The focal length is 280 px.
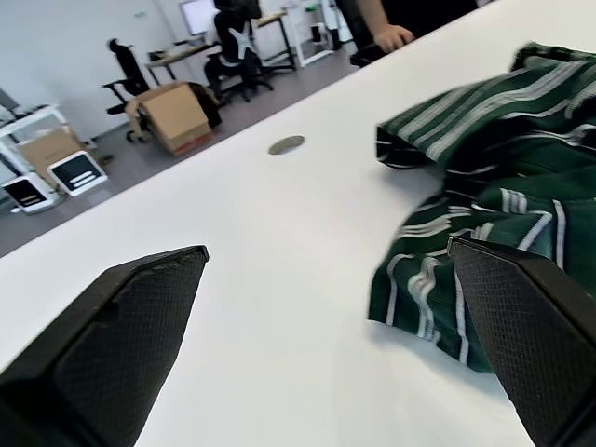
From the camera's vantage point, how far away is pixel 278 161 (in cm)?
41.1

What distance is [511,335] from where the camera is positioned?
6.8cm

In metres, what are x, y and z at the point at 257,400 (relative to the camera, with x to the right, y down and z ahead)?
(-0.029, 0.096, 0.167)

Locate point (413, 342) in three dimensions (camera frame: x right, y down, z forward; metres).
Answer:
(0.064, 0.062, 0.170)

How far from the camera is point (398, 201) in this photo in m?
0.275

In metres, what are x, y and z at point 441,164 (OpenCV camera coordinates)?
(0.106, -0.059, 0.222)

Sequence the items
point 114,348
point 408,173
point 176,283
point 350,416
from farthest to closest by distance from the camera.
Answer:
point 408,173
point 350,416
point 176,283
point 114,348

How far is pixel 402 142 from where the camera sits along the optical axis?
27.8 cm

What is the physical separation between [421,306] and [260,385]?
108mm

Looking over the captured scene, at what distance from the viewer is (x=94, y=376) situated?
5.3 cm

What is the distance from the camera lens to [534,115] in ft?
0.671

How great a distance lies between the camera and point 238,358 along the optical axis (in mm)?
191

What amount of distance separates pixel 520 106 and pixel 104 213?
0.524m

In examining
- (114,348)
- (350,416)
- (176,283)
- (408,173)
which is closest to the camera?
(114,348)

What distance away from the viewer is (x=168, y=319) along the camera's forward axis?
76 mm

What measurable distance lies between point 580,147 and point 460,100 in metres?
0.098

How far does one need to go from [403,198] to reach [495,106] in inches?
3.93

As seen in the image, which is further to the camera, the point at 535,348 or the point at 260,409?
the point at 260,409

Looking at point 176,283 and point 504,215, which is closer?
point 176,283

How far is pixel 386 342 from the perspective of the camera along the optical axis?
0.175 m

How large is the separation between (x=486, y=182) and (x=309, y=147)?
26.1cm

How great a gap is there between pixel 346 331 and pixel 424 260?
2.68 inches

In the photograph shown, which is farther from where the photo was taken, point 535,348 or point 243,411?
point 243,411
